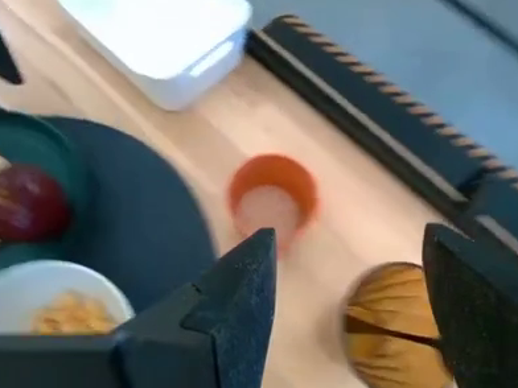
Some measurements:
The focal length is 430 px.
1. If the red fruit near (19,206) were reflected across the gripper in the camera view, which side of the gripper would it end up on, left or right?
right
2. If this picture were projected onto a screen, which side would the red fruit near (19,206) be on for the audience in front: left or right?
left
